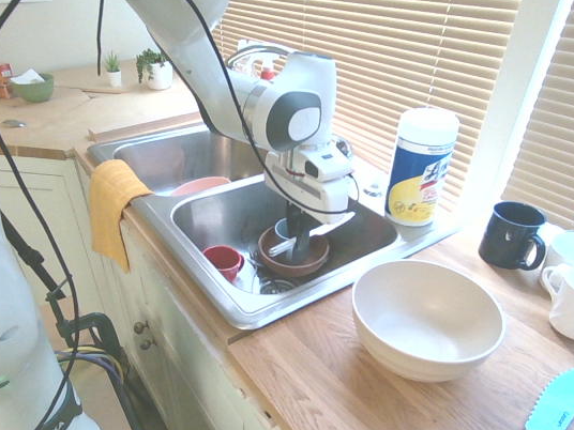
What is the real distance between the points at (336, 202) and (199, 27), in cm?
34.8
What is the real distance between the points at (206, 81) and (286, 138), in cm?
14.2
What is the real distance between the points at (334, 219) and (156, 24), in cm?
39.6
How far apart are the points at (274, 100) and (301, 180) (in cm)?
18.5
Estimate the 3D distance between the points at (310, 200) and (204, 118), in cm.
22.1
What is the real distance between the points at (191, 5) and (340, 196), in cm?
37.0
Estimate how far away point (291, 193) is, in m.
0.76
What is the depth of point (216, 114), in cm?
63.4
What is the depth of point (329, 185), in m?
0.67
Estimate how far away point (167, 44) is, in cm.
48.1
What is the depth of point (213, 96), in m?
0.62
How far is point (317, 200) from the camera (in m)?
0.70
